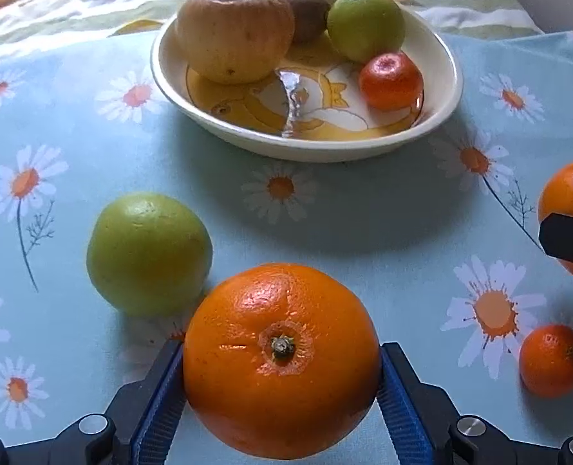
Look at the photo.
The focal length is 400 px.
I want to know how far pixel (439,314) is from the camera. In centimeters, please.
I'd say 17.9 cm.
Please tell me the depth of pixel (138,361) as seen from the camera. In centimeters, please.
I'd say 16.2 cm.
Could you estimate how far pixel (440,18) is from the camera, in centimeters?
I'd estimate 64.7 cm.
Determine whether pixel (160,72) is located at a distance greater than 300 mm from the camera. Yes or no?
No.
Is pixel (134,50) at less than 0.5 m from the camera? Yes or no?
Yes.
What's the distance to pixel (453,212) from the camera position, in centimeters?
I'd say 21.0 cm.
